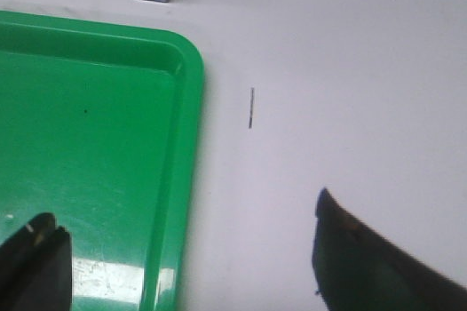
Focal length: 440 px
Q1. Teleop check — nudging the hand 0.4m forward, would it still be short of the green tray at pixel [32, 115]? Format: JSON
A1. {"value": false}

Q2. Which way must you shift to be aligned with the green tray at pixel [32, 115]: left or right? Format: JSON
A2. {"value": "left"}

